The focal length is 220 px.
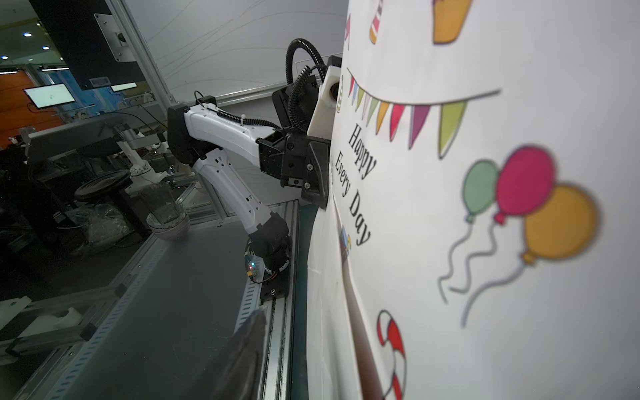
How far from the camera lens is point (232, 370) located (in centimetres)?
6.5

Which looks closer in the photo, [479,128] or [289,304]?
[479,128]

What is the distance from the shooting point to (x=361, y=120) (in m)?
0.112

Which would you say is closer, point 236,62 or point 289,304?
point 289,304

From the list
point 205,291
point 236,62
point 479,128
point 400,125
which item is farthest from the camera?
point 236,62

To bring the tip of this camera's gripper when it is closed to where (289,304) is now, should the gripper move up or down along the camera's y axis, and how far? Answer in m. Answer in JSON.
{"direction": "down", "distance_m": 0.187}

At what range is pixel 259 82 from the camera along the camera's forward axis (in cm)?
68.7

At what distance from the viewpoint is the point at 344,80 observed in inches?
6.10

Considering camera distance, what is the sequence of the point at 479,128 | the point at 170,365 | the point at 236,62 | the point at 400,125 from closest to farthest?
the point at 479,128 < the point at 400,125 < the point at 170,365 < the point at 236,62

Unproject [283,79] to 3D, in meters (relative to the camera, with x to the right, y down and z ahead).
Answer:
(-0.135, -0.330, 0.686)

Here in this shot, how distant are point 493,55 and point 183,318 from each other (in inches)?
27.46

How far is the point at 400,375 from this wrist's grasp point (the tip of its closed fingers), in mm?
36

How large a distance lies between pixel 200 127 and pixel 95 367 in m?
0.536

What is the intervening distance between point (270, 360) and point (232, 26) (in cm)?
76.8

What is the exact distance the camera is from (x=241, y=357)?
0.070 meters

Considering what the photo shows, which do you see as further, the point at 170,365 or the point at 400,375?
the point at 170,365

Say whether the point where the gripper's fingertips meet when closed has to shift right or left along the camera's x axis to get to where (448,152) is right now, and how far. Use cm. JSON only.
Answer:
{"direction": "right", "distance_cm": 2.8}

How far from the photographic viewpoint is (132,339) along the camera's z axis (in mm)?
522

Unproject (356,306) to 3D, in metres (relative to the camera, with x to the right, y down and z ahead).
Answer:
(0.012, 0.044, 0.095)

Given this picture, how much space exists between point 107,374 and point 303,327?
1.359ft

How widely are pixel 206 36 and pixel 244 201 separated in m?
0.466

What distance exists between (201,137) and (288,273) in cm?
36.2

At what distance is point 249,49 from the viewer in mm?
645

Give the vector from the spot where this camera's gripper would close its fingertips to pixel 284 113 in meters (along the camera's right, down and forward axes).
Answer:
(-0.059, -0.153, 0.210)

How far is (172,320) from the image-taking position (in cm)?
54.5

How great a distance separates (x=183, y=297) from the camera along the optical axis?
59.4 centimetres

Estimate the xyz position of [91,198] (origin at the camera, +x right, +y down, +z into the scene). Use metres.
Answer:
(-1.511, 0.020, 1.434)
